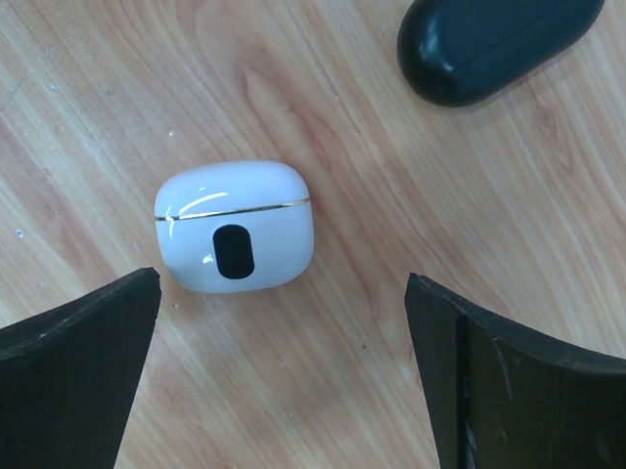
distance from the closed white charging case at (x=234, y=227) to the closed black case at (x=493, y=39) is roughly 98 millimetres
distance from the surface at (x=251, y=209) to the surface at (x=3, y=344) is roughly 74 millimetres
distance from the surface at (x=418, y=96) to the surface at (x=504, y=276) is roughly 78 millimetres
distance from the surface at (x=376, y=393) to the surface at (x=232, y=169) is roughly 110 millimetres
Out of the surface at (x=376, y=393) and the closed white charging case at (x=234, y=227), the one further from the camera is the surface at (x=376, y=393).
